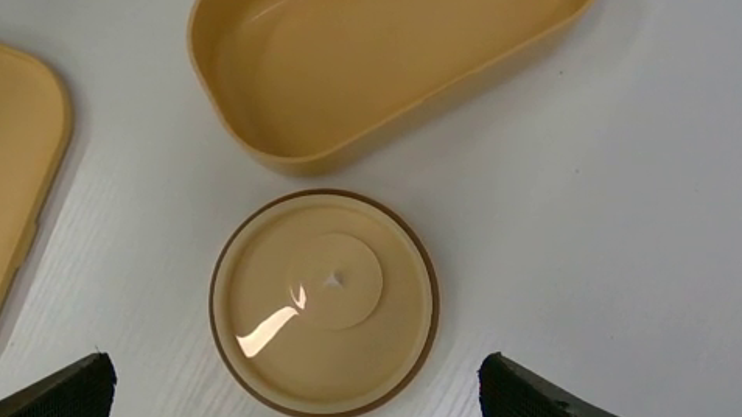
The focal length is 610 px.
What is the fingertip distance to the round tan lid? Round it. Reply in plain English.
From the end effector fingertips to the round tan lid it is 15cm.
